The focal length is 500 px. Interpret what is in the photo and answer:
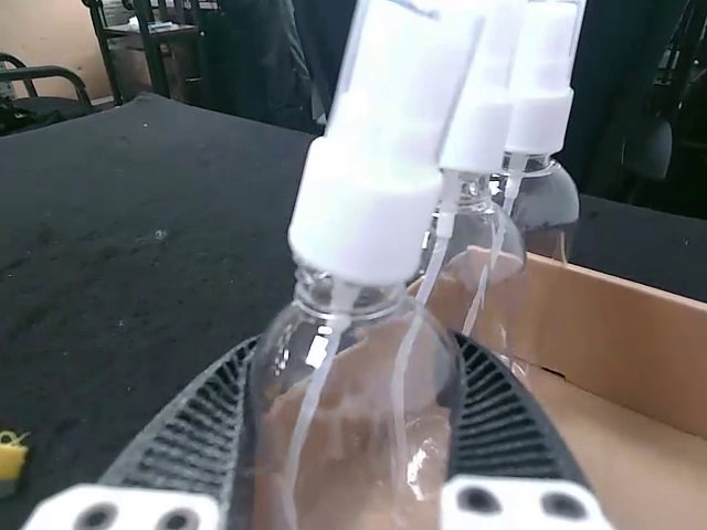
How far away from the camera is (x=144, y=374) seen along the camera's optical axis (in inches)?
8.34

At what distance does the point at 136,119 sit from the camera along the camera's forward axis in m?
0.49

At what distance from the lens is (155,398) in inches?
7.93

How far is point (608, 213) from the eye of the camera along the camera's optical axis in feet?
1.06

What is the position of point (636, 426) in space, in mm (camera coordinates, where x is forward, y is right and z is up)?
(198, 114, -66)

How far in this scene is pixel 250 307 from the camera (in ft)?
0.82

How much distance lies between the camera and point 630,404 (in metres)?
0.20

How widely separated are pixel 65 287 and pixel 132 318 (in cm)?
5.1

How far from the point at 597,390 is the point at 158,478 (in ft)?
0.62

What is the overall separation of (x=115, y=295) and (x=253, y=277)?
0.229 ft

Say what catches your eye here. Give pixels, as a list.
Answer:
- clear bottle [331, 419]

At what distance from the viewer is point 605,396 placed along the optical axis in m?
0.21

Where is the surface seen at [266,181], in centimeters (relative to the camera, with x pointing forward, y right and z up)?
(37.1, -5.9, 5.8)

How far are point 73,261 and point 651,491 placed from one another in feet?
0.97

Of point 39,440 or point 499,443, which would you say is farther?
point 39,440

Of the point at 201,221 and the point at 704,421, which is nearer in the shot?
the point at 704,421

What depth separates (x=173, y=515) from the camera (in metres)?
0.07

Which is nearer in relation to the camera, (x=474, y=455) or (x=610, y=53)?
(x=474, y=455)
